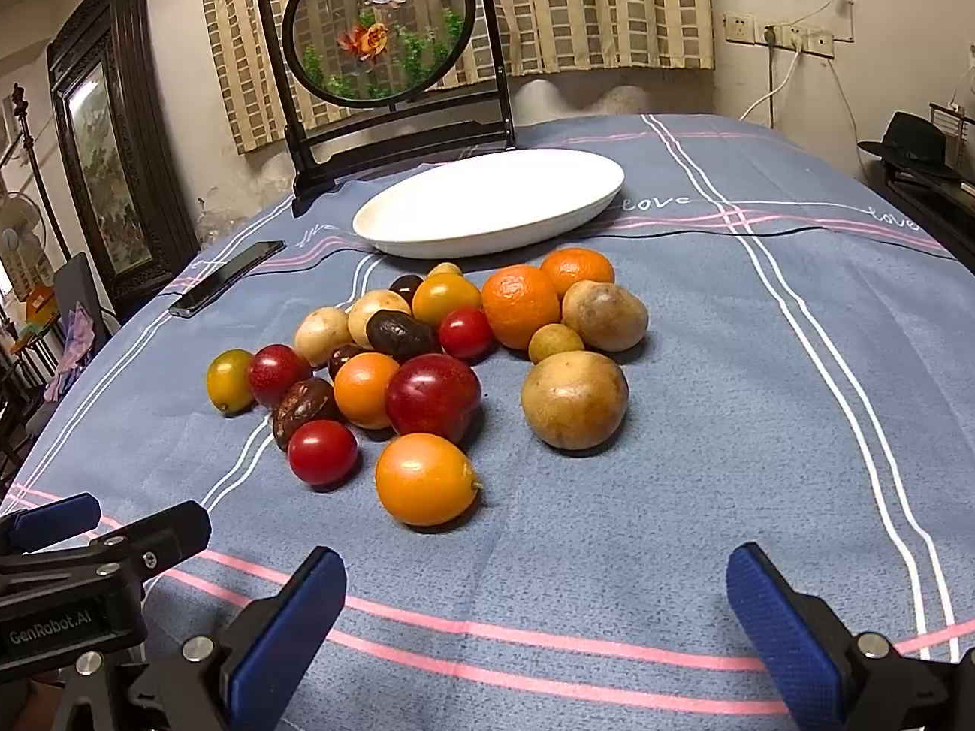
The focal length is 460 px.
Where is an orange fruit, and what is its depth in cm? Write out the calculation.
Position in the image: (427, 480)
Opposite edges: (401, 436), (447, 523)
Apparent size = √((447 - 401)² + (523 - 436)²) = 98 px
True size ≈ 3.7 cm
Distance = focal length × true size / apparent size = 460 × 3.7 / 98 = 17.4 cm
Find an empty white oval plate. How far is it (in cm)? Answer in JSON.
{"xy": [491, 200], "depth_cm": 43.2}
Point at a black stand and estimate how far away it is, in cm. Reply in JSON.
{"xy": [386, 77], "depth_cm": 52.5}
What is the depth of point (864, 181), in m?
1.036
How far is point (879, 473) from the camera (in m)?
0.154
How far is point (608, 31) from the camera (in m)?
0.868
